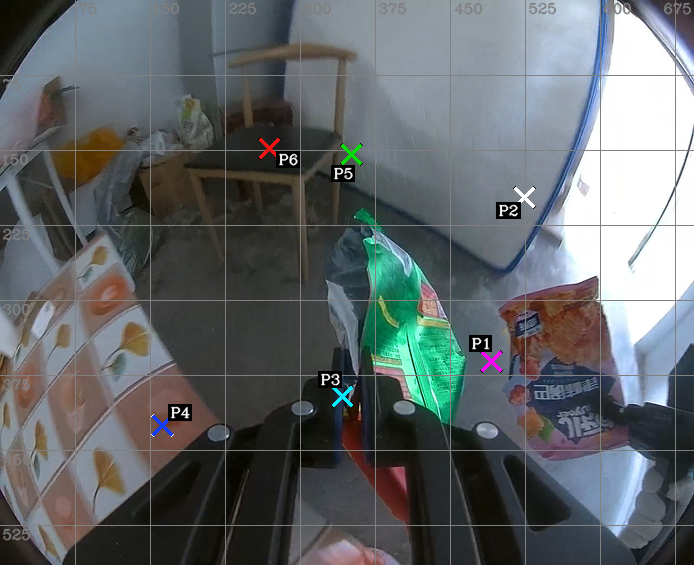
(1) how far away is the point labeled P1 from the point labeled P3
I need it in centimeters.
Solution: 78.6
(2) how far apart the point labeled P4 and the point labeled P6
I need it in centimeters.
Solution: 69.3
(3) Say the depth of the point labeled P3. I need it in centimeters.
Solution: 8.7
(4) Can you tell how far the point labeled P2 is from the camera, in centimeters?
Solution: 72.9
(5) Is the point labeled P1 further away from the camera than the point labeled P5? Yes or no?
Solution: no
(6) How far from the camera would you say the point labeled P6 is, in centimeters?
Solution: 63.1
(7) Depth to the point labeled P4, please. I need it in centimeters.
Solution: 15.4
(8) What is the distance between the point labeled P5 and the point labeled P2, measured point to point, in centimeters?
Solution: 77.3
